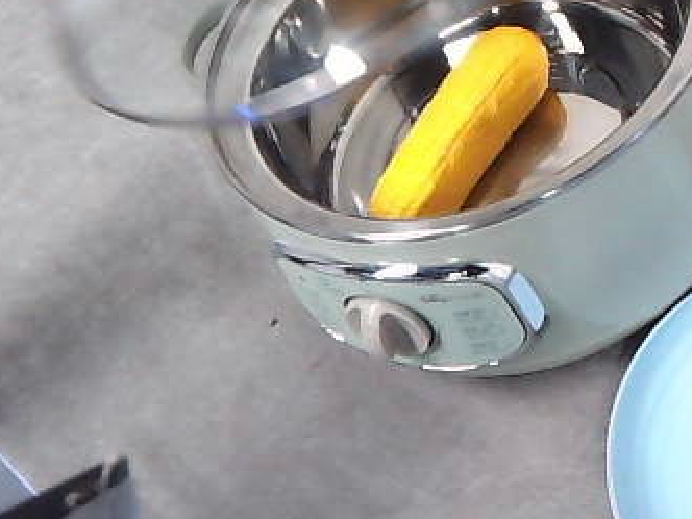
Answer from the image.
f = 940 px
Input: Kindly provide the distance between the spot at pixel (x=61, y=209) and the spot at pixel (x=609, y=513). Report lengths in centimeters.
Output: 42.8 cm
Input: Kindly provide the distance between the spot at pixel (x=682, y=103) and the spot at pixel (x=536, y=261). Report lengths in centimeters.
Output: 8.0 cm
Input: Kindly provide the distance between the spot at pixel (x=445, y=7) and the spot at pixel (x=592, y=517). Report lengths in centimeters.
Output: 27.4 cm
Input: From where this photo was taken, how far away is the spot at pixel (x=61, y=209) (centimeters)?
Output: 66.3 cm
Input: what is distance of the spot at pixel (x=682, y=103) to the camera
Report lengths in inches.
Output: 13.4 in
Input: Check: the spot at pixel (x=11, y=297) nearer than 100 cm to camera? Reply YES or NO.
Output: YES
